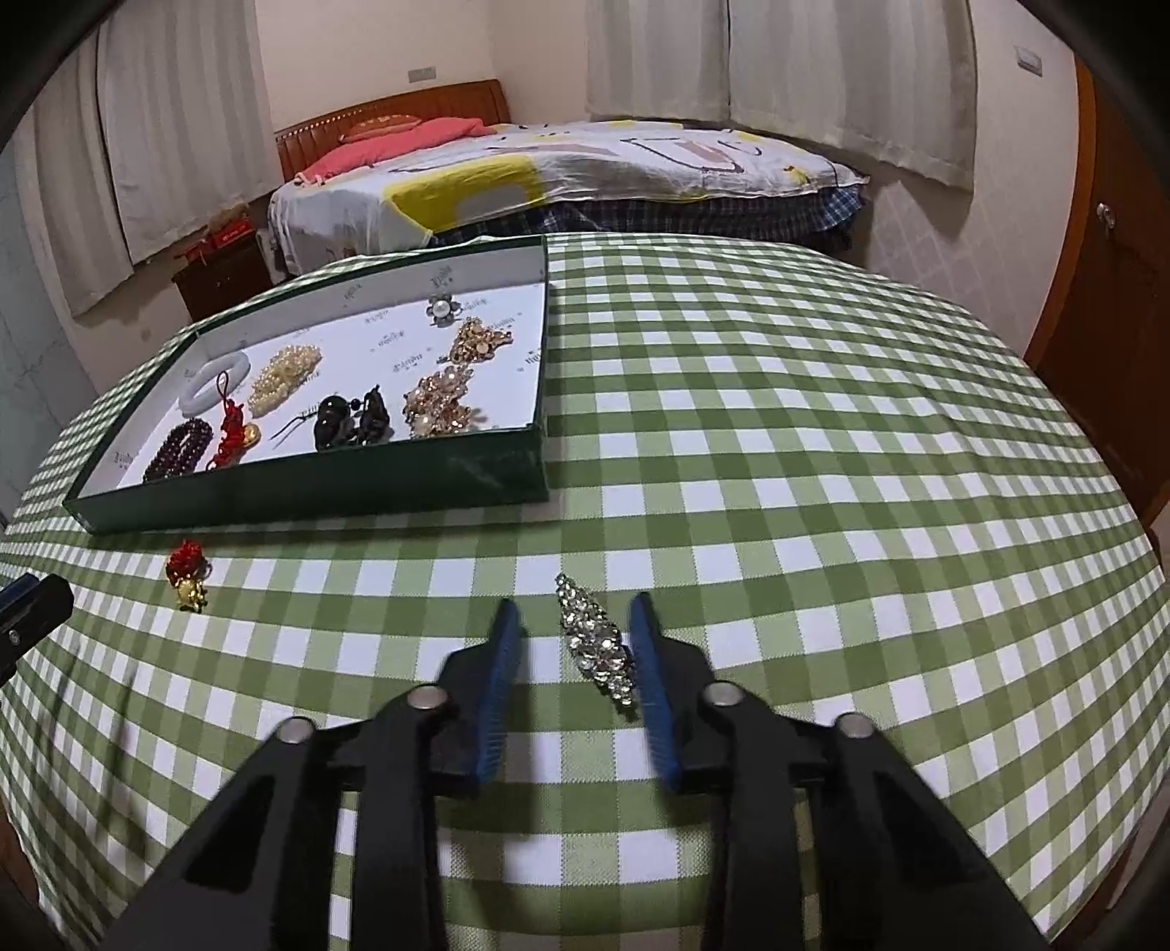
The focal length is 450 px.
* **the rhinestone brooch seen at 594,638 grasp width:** 0.015 meters
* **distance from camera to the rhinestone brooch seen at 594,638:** 0.121 meters
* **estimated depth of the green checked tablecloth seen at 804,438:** 0.174 meters
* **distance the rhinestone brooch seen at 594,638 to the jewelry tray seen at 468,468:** 0.067 meters
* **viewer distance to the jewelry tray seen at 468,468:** 0.144 meters
